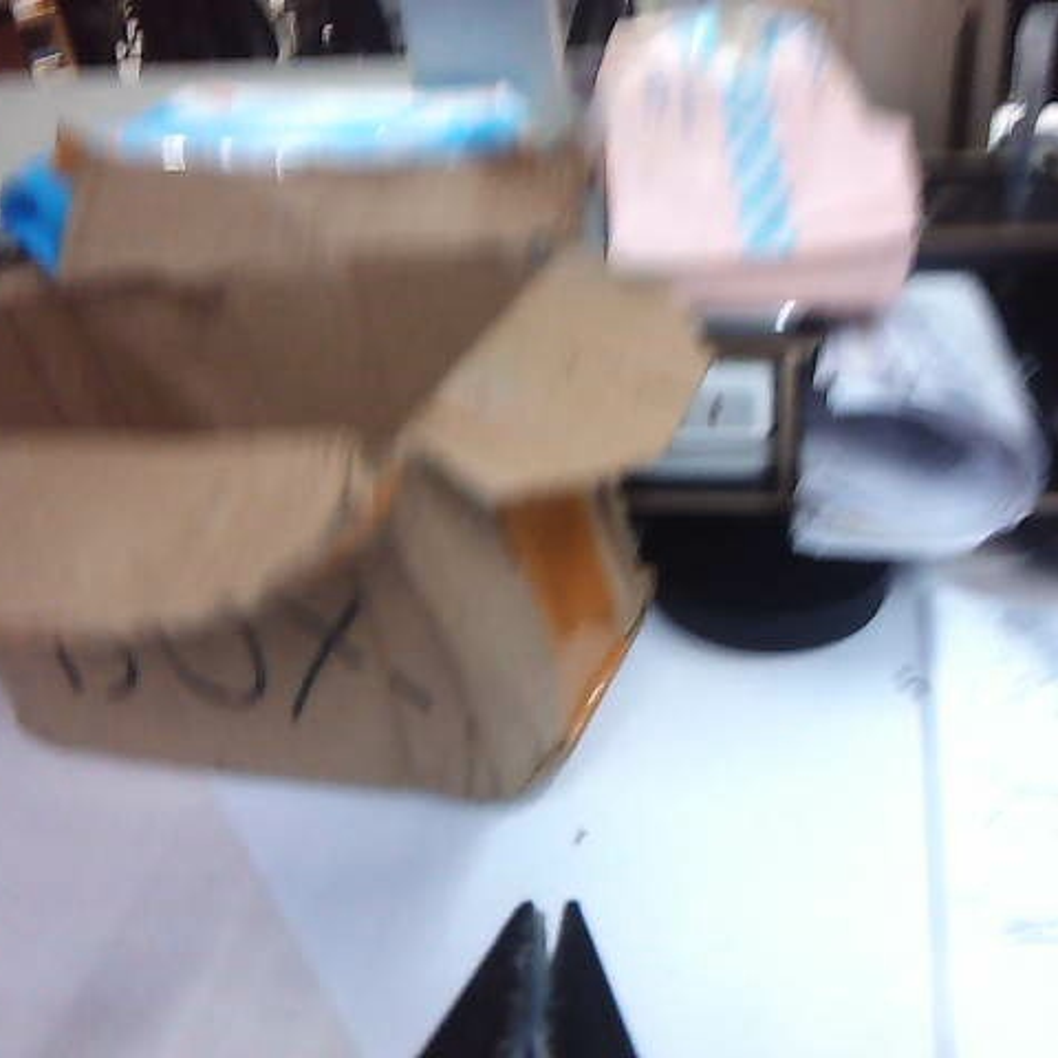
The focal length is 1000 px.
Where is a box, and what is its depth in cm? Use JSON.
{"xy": [276, 508], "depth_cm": 22.0}
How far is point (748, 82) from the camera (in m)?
0.358
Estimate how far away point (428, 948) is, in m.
0.280
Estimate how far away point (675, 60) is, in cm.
37.1
